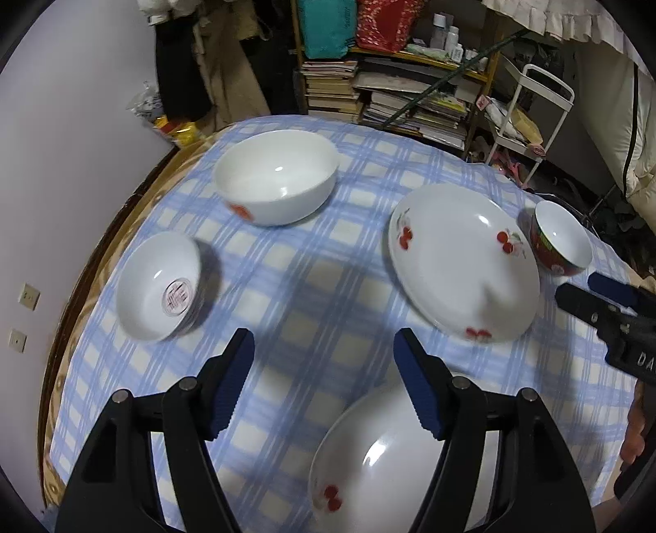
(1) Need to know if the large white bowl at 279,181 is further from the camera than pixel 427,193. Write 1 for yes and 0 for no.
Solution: 1
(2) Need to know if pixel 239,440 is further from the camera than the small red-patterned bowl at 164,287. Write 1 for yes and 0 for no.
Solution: 0
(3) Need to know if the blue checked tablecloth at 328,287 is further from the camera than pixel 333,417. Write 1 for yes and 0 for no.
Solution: 1
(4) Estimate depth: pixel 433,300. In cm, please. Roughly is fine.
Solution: 23 cm
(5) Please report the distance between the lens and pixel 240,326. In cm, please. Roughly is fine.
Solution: 22 cm
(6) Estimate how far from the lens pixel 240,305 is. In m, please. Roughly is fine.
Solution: 0.23 m
